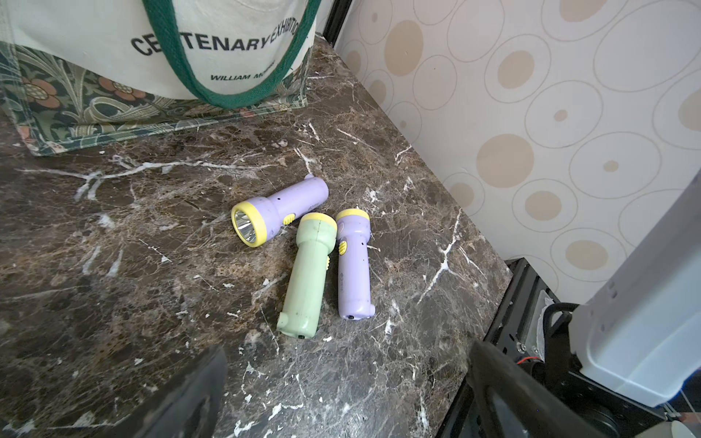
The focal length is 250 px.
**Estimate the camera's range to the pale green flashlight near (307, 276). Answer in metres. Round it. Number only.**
0.25

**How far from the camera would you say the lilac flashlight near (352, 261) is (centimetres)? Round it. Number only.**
28

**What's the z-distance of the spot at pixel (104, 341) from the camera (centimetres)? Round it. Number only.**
18

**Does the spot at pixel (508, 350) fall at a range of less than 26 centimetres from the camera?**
no

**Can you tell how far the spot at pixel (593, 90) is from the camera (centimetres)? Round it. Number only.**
40

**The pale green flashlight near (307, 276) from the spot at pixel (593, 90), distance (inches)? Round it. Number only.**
21

